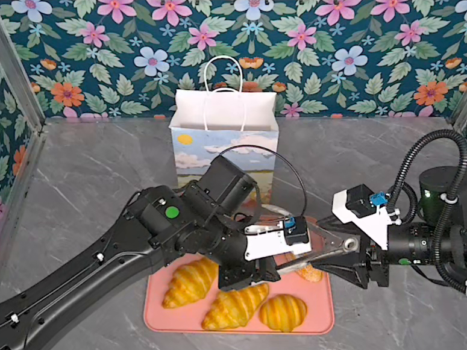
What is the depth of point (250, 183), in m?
0.575
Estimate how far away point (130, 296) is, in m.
0.930
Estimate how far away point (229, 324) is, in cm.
85.3
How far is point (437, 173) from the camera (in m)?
0.550
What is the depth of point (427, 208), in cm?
54.6
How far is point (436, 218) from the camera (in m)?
0.539
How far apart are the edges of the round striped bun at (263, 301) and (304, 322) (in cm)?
8.9
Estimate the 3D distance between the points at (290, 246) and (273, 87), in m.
0.664
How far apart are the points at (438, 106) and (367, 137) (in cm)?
23.6
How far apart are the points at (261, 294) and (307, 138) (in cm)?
47.7
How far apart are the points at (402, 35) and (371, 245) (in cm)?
67.7
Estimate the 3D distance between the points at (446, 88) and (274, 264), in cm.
80.7
